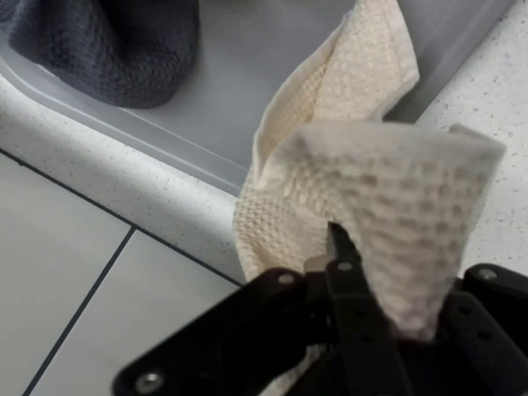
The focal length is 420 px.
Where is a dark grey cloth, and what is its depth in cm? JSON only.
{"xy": [109, 52], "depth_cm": 22.4}
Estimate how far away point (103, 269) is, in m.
0.390
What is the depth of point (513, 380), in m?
0.075
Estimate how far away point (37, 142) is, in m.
0.383
